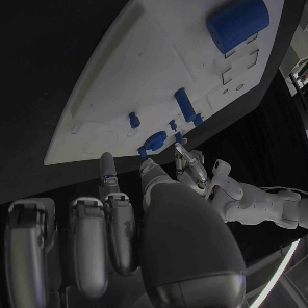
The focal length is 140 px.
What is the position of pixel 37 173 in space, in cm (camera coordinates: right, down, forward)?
(-20.8, 1.9, 19.5)

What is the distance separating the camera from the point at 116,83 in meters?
0.127

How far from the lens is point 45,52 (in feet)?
0.264

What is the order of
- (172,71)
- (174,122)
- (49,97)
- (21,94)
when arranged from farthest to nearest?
(174,122) > (172,71) > (49,97) > (21,94)

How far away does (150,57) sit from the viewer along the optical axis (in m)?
0.121

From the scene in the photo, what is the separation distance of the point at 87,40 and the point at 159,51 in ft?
0.206

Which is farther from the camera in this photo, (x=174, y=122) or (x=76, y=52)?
(x=174, y=122)

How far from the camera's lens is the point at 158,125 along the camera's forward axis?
0.302 metres

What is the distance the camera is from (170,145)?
48.7 cm

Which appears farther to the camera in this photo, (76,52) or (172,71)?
(172,71)

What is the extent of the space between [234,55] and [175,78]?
95mm

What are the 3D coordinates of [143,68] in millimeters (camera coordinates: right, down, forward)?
(-9, -67, 128)

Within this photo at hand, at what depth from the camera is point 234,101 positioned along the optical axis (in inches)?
15.70

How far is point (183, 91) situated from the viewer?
19.1cm

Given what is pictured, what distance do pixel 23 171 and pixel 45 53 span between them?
173mm

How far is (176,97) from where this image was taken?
7.64 inches

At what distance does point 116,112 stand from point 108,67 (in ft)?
0.201
